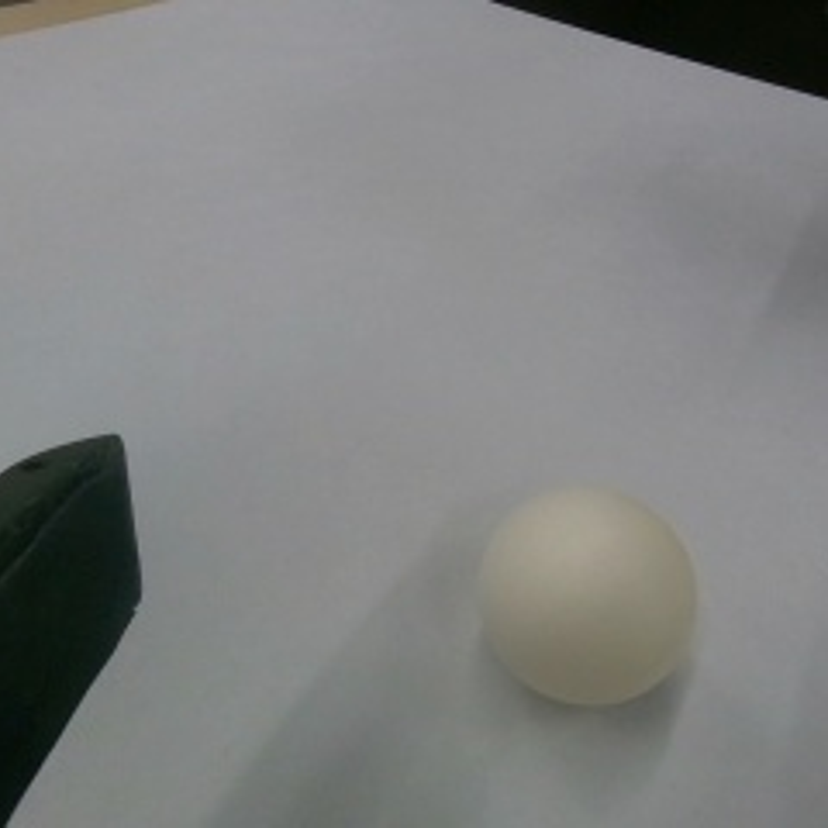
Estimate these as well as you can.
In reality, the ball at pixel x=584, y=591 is 0.040 metres wide.
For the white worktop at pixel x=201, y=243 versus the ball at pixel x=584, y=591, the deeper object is the white worktop.
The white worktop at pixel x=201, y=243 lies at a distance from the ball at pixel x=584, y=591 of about 0.182 metres.
